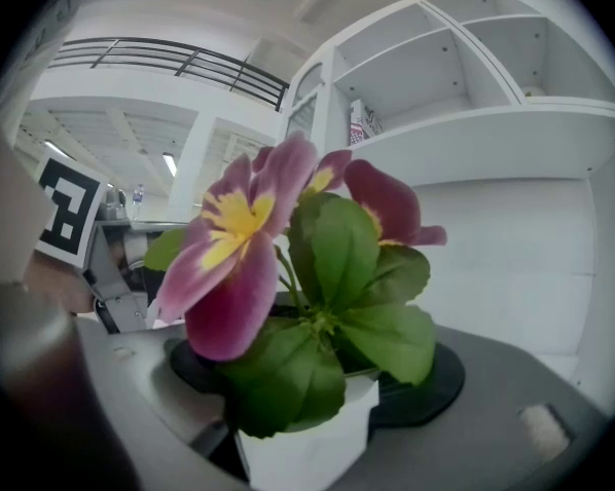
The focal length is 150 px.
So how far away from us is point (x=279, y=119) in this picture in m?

1.73 meters

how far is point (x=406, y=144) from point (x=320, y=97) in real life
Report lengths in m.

0.35 meters

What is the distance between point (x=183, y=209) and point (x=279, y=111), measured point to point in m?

1.91 meters

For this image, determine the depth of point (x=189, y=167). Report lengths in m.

1.30 meters

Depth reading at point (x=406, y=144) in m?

0.23 meters

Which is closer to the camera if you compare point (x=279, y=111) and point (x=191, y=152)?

Point (x=191, y=152)

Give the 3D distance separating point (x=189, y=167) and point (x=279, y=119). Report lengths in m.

1.32 meters

